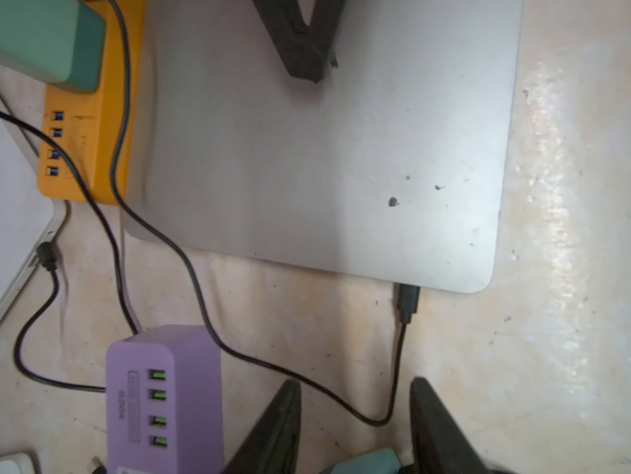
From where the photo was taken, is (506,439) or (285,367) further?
(285,367)

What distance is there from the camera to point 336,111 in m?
0.136

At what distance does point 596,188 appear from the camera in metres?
0.102

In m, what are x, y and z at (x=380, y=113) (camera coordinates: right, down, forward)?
(0.031, -0.053, 0.127)

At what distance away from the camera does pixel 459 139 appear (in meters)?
0.113

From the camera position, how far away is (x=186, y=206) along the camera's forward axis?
0.571 feet

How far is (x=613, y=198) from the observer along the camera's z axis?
100mm

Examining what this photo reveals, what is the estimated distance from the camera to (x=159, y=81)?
0.600 ft

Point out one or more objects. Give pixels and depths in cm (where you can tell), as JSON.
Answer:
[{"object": "purple power strip", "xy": [163, 399], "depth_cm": 15.6}, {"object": "grey laptop", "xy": [330, 159], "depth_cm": 13.7}, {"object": "thin black cable", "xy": [200, 298]}, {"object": "green adapter", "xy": [29, 27], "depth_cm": 14.8}]

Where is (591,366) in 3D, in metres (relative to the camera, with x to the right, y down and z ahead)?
(0.114, 0.050, 0.103)

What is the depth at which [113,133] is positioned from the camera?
185 mm

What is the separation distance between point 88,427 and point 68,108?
0.659ft

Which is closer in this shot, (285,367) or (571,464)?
(571,464)

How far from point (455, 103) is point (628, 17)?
0.075 meters

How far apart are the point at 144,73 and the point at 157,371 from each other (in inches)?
6.43

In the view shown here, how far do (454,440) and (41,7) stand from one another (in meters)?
0.235

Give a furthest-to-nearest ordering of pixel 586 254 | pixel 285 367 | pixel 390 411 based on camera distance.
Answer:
pixel 285 367
pixel 390 411
pixel 586 254

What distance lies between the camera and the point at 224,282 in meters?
0.178
